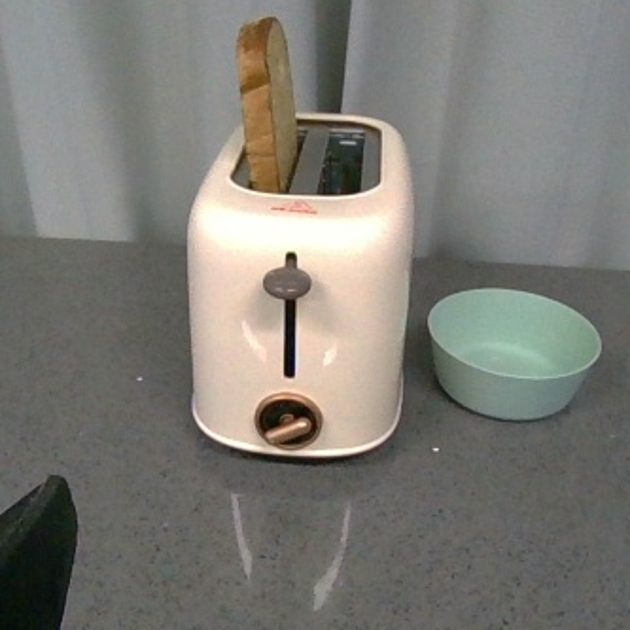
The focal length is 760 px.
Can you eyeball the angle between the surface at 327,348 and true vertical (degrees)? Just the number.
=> 2
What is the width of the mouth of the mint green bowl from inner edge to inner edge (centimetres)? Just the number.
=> 11.8
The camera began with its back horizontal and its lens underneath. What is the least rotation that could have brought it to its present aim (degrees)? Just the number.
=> 62
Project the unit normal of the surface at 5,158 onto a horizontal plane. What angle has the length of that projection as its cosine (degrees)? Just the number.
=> 6
